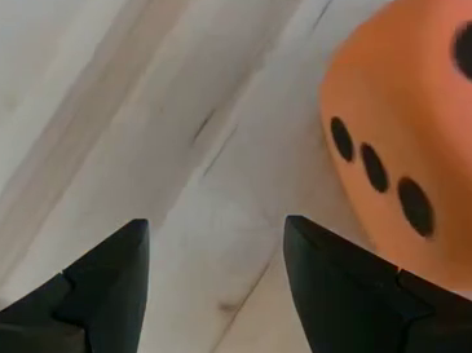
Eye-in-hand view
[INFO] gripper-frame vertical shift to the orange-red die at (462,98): 4 cm up
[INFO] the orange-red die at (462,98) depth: 9 cm
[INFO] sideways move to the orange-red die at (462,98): 5 cm to the right
